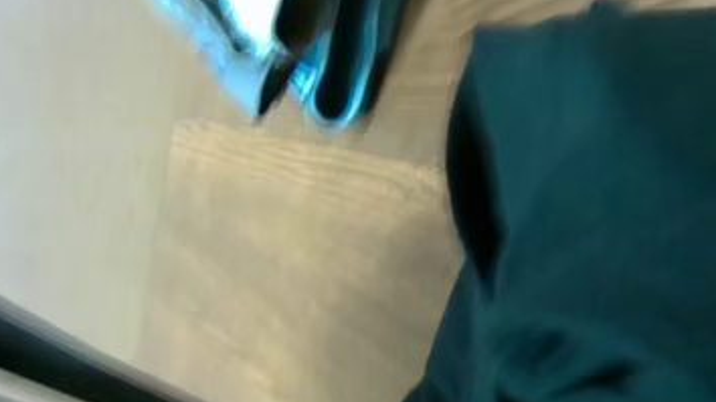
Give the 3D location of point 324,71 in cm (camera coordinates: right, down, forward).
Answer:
(-1.6, -6.8, 35.0)

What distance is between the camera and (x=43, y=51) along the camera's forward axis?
70.3cm

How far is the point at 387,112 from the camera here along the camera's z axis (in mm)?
358

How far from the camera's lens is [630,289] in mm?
131

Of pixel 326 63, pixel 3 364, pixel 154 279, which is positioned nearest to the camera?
pixel 3 364

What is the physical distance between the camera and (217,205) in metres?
0.593

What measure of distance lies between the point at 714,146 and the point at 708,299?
0.110ft

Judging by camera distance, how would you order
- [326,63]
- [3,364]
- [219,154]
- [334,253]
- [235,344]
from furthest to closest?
[219,154] > [235,344] > [334,253] > [326,63] > [3,364]

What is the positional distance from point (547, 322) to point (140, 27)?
69.0cm

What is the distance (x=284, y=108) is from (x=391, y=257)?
0.186 meters

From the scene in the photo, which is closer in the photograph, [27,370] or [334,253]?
[27,370]

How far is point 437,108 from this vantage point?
318 millimetres

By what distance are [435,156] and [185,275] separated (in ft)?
1.328

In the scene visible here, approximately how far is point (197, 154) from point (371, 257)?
0.357 m

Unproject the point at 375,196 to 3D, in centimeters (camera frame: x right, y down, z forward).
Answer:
(1.0, -0.2, 36.1)

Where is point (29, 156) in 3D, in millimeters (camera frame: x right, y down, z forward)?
(-331, -45, 712)

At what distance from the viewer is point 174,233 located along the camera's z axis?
69.9 centimetres

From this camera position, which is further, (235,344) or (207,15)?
(235,344)

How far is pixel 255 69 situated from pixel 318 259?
121 mm

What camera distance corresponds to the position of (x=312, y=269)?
416 mm

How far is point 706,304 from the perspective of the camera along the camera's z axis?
124 millimetres

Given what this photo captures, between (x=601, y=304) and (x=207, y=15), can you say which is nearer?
(x=601, y=304)

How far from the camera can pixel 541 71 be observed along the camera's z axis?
0.149 meters
